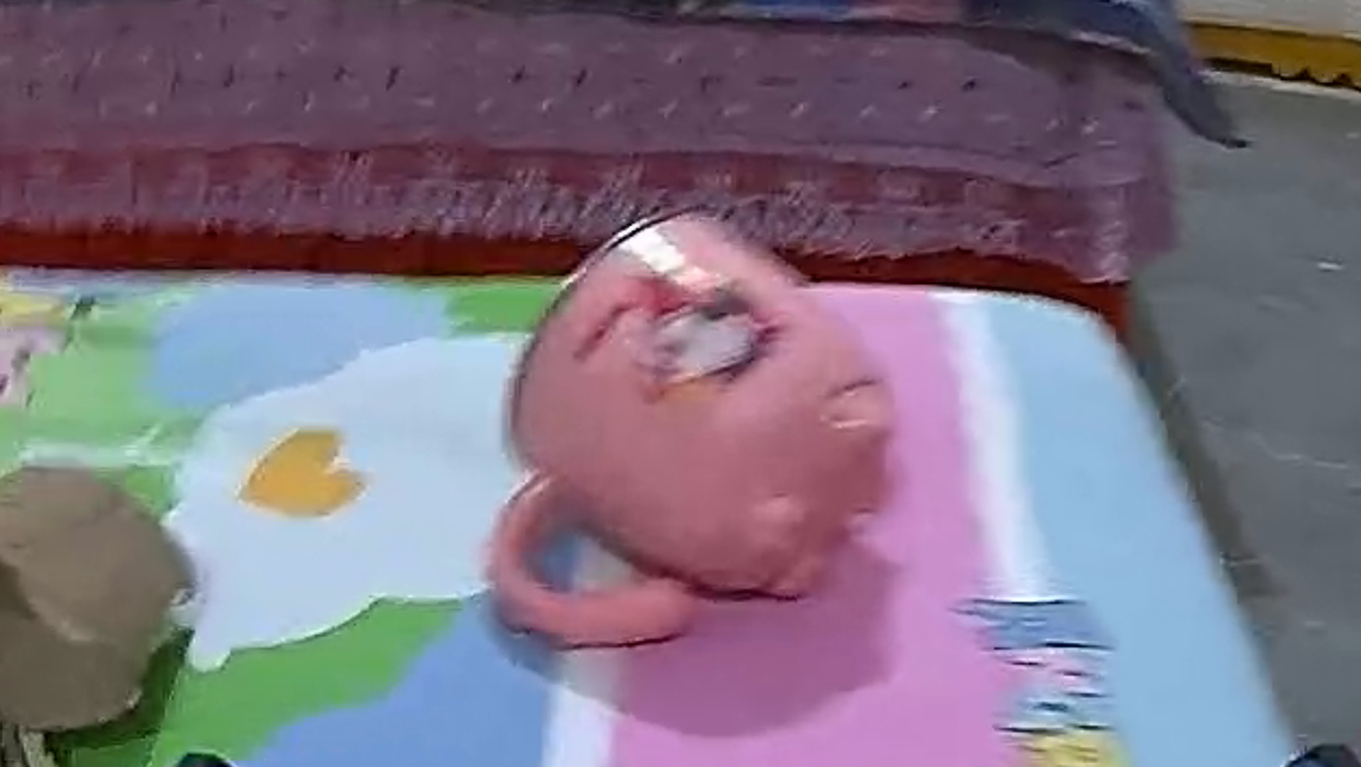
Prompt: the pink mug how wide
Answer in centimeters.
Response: approximately 8.9 centimetres

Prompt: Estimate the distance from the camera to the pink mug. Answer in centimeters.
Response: approximately 29.1 centimetres

